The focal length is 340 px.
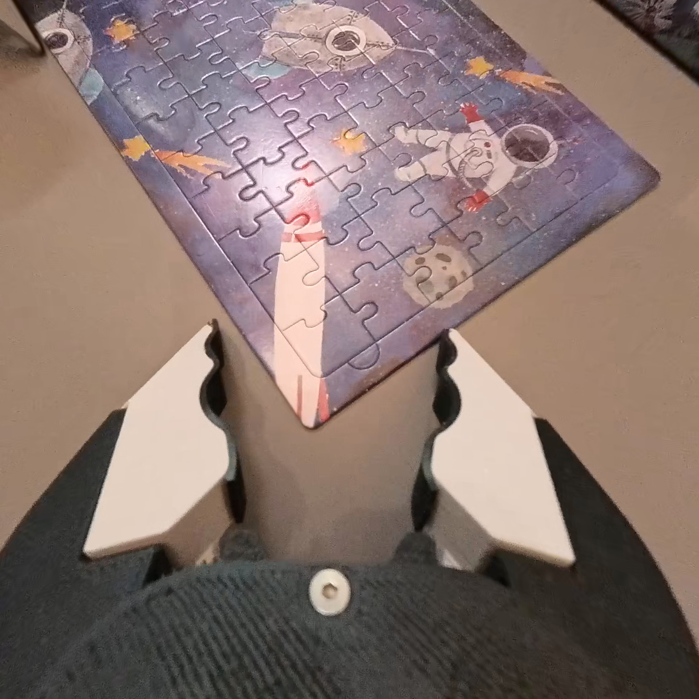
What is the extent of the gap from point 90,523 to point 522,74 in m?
0.268

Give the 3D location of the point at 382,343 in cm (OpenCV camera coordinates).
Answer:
(1.4, -0.2, 15.1)

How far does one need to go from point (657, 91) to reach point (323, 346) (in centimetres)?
23.2

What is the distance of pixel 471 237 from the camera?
168 mm

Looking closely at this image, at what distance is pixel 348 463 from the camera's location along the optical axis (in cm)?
13.8

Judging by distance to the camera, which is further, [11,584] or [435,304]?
[435,304]

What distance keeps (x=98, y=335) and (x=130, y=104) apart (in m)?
0.126

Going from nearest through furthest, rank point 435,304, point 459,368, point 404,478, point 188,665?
point 188,665
point 459,368
point 404,478
point 435,304

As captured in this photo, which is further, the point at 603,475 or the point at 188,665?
the point at 603,475

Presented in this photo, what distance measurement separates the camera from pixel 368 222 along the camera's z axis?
167 mm

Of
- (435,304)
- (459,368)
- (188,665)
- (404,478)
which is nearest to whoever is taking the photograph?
(188,665)

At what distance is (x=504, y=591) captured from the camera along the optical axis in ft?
0.167

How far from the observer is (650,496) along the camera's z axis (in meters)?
0.142

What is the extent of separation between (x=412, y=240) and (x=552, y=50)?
148 millimetres

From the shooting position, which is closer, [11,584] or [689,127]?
[11,584]

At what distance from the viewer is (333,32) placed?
19.7 cm

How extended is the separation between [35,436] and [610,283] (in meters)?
0.258

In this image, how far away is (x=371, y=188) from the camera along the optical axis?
17.2 centimetres

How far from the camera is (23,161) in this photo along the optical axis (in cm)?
16.3

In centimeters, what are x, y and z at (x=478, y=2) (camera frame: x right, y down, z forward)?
(7.5, -20.3, 20.9)

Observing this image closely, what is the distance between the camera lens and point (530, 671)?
0.142 feet

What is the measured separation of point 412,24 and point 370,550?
273 mm

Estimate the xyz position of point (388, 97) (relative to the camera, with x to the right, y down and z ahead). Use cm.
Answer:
(2.0, -13.4, 18.7)
